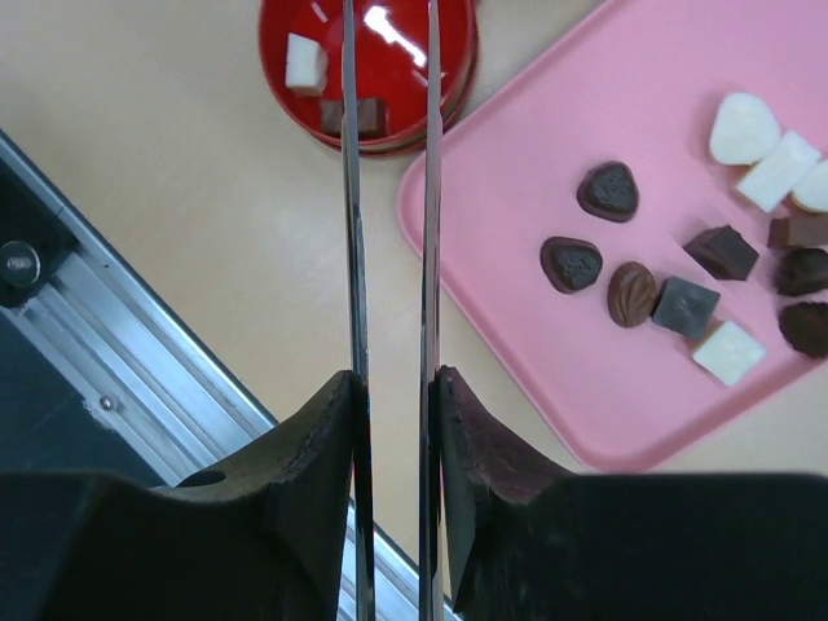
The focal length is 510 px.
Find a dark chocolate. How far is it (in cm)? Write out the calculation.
Pixel: (571, 261)
Endpoints: (541, 265), (602, 265)
Apparent size = 602 − 541 = 61 px
Actual size ≈ 3.2 cm
Depth = focal length × actual size ÷ apparent size = 510 × 3.2 ÷ 61 = 26.8 cm
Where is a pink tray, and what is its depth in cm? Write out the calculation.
Pixel: (630, 89)
Endpoints: (443, 235), (765, 235)
Apparent size = 765 − 443 = 322 px
Actual size ≈ 17.1 cm
Depth = focal length × actual size ÷ apparent size = 510 × 17.1 ÷ 322 = 27.1 cm
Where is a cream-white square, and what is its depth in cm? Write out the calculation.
Pixel: (731, 352)
Endpoints: (711, 372), (748, 334)
Apparent size = √((748 − 711)² + (372 − 334)²) = 53 px
Actual size ≈ 2.7 cm
Depth = focal length × actual size ÷ apparent size = 510 × 2.7 ÷ 53 = 26.0 cm
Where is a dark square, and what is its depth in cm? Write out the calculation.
Pixel: (686, 307)
Endpoints: (660, 298), (709, 318)
Apparent size = √((709 − 660)² + (318 − 298)²) = 53 px
Actual size ≈ 2.7 cm
Depth = focal length × actual size ÷ apparent size = 510 × 2.7 ÷ 53 = 26.0 cm
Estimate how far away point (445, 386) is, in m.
0.126
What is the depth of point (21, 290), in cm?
33.1
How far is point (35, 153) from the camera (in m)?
0.322
